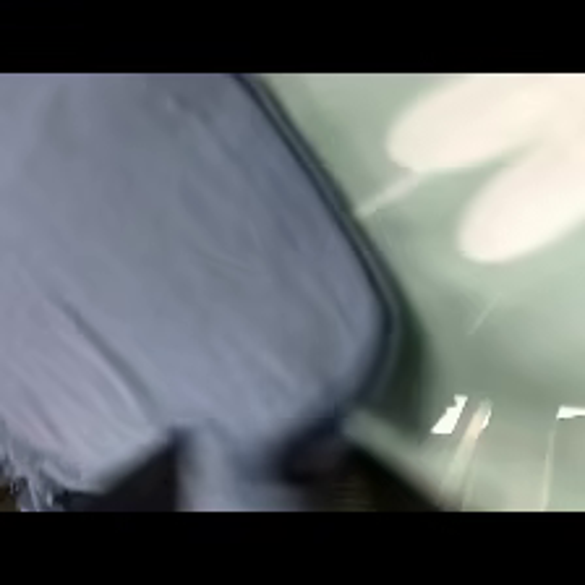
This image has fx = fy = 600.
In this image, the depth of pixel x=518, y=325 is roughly 5.0 inches.
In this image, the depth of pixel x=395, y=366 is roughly 6.1 inches.
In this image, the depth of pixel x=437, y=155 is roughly 4.5 inches.
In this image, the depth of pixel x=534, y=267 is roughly 4.6 inches.
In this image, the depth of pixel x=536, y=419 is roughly 5.5 inches.
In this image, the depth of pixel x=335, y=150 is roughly 5.0 inches.
